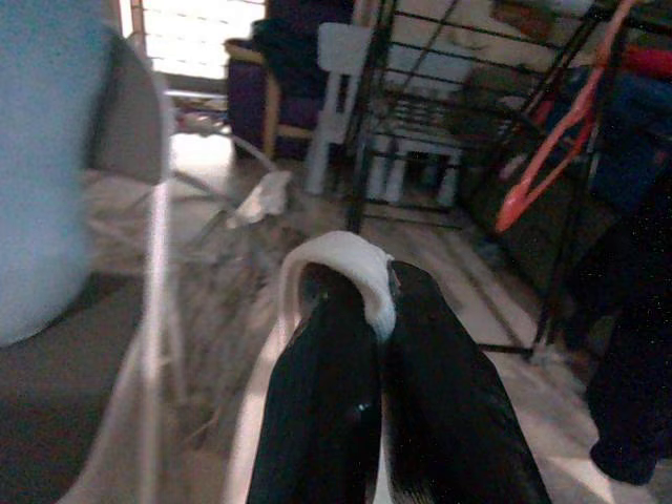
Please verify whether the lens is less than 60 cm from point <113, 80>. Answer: Yes.
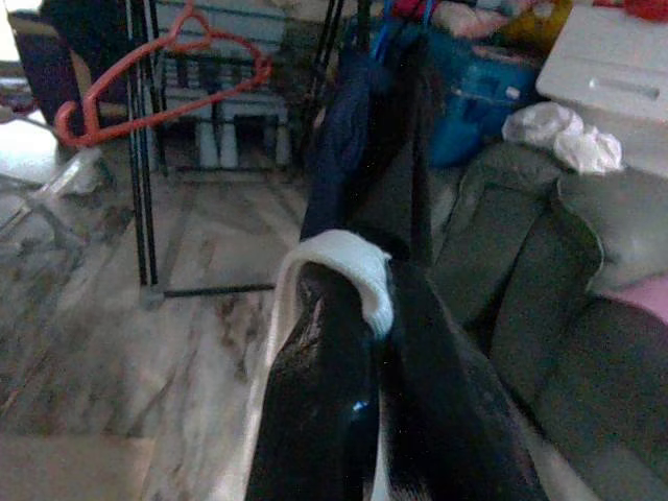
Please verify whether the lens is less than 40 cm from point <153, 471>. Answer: No.
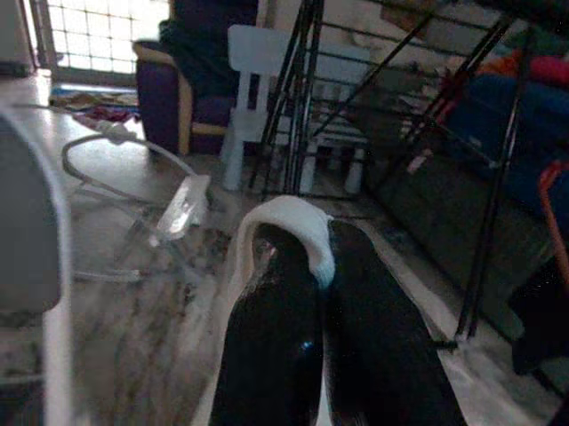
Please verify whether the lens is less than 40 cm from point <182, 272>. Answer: No.
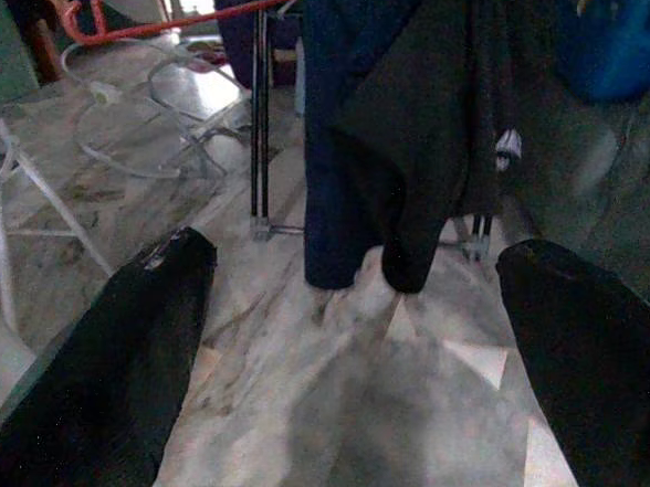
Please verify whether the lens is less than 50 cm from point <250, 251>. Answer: No.
